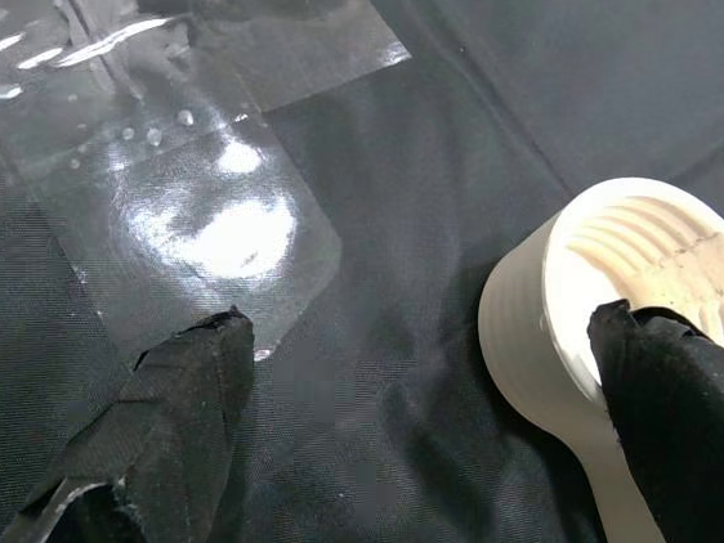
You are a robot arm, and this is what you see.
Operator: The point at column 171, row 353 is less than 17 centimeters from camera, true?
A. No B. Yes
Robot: B.
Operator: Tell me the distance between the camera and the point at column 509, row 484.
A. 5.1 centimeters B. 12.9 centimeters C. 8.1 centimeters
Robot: B.
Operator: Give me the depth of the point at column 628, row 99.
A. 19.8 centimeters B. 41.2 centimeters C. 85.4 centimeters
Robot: A.
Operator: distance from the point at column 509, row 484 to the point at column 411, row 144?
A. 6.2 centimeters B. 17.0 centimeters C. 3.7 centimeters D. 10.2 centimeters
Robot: D.
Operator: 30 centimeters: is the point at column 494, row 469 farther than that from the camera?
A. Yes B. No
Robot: B.
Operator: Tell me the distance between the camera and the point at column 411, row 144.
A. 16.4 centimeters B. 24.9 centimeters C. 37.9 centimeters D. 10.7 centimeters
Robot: A.
